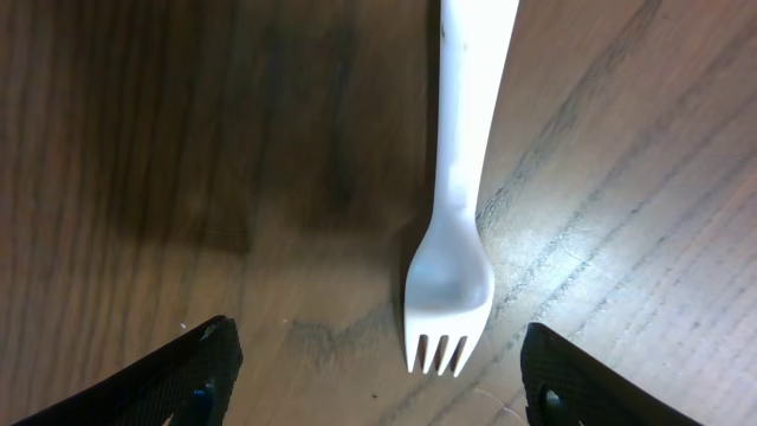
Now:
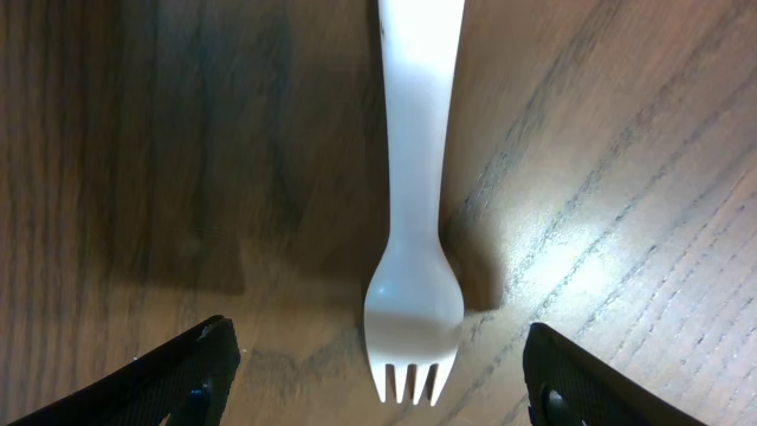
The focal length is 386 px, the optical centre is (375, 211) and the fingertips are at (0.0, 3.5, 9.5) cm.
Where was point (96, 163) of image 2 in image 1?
[164, 139]
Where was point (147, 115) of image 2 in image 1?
[217, 97]
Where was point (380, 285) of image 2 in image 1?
[421, 262]
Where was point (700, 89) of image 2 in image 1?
[713, 99]
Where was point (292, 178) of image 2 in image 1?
[345, 163]
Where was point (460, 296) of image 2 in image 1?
[491, 274]
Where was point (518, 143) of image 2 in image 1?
[551, 140]
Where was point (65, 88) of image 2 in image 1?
[144, 70]
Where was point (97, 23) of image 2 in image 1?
[180, 13]
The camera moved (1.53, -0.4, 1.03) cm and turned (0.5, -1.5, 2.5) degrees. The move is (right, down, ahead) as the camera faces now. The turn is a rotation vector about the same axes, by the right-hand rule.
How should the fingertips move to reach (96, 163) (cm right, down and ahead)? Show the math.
Same point in image 1: (164, 139)
Lens distortion: small
Corrected for the turn = (164, 139) rotated by (-0.5, 1.5, -2.5) degrees = (174, 152)
Shift in x = 174 − 96 = 78 px
Pixels from centre = 174 − 375 = -201 px
Depth = (focal length × move right − pixels from centre × move ahead) ÷ shift = (386 × 1.53 − (-201) × 1.03) ÷ 78 = (590.58 − (-207.03)) ÷ 78 = 797.61 ÷ 78 = 10.2 cm
Right of the camera = (x − centre x) × depth ÷ focal length = (96 − 375) × 10.2 ÷ 386 = -7.4 cm
Down from the camera = (y − centre y) × depth ÷ focal length = (163 − 211) × 10.2 ÷ 386 = -1.3 cm
From the fingertips = (right, down, depth) − fingertips = (-7.4, -1.3, 10.2) − (0.0, 3.5, 9.5) = (-7.4, -4.8, 0.7) cm
Would closing now pinch that exact spot? no
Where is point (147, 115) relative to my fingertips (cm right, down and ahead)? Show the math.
Same point in image 1: (217, 97)
Lens distortion: small
Corrected for the turn = (217, 97) rotated by (-0.5, 1.5, -2.5) degrees = (224, 109)
Shift in x = 224 − 147 = 77 px
Pixels from centre = 224 − 375 = -151 px
Depth = (focal length × move right − pixels from centre × move ahead) ÷ shift = (386 × 1.53 − (-151) × 1.03) ÷ 77 = (590.58 − (-155.53)) ÷ 77 = 746.11 ÷ 77 = 9.7 cm
Right of the camera = (x − centre x) × depth ÷ focal length = (147 − 375) × 9.7 ÷ 386 = -5.7 cm
Down from the camera = (y − centre y) × depth ÷ focal length = (115 − 211) × 9.7 ÷ 386 = -2.4 cm
From the fingertips = (right, down, depth) − fingertips = (-5.7, -2.4, 9.7) − (0.0, 3.5, 9.5) = (-5.7, -5.9, 0.2) cm
Would closing now pinch that exact spot? no
